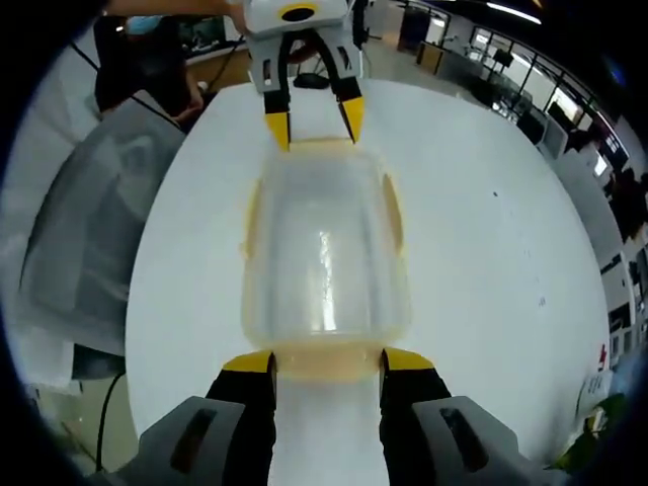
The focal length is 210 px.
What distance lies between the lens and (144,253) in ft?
0.706

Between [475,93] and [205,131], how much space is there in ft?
16.043

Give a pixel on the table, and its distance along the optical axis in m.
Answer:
(486,254), 0.237 m

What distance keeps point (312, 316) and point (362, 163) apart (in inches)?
8.78

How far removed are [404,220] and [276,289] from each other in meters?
0.170

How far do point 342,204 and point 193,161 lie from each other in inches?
10.60

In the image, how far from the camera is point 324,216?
235mm

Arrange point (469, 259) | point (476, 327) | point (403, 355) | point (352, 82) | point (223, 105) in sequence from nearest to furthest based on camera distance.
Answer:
point (403, 355) < point (352, 82) < point (476, 327) < point (469, 259) < point (223, 105)

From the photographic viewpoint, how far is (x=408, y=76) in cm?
247.1

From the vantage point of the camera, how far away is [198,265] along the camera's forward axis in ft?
0.700

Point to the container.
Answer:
(324, 254)

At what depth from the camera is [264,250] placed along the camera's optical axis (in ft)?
0.721

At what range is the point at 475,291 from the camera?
0.698 ft

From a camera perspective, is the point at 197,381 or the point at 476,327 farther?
the point at 476,327

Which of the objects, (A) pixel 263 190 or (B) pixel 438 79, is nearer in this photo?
(A) pixel 263 190

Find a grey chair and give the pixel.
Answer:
[91, 223]

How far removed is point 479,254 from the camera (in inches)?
9.29

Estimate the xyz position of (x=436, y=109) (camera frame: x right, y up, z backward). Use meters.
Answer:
(0.296, 0.375, -0.434)

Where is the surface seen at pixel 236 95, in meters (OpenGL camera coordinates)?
(-0.239, 0.405, -0.424)

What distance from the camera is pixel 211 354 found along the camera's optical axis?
6.76 inches
